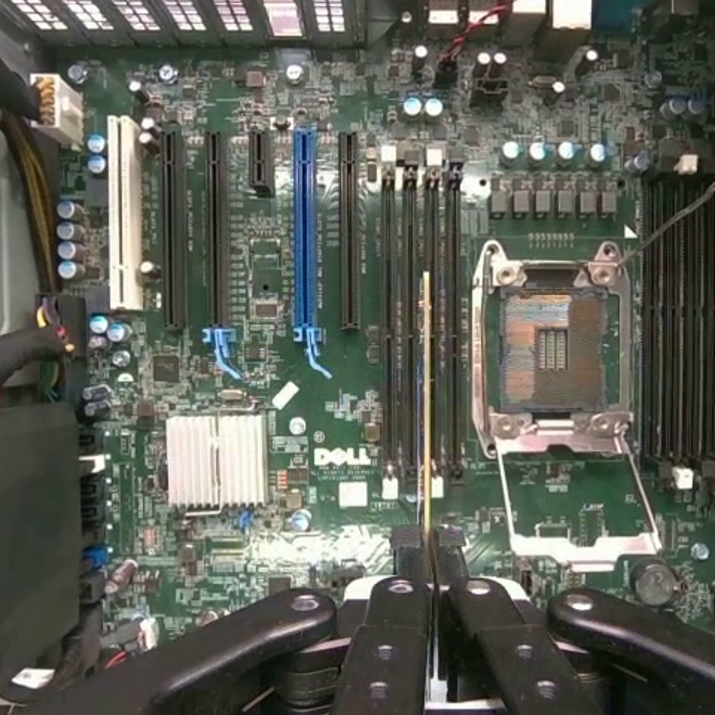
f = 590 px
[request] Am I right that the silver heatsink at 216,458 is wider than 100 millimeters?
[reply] Nope.
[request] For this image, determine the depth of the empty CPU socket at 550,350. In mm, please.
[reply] Estimated at 279 millimeters.
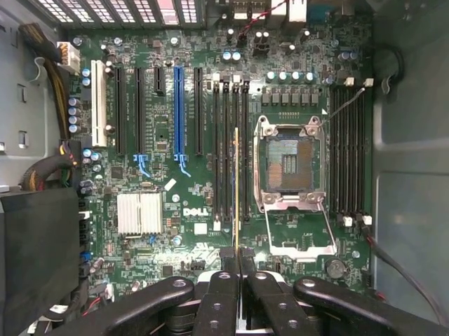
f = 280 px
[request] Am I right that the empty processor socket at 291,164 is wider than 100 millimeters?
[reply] Nope.
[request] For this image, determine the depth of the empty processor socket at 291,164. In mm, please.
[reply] Estimated at 294 millimeters.
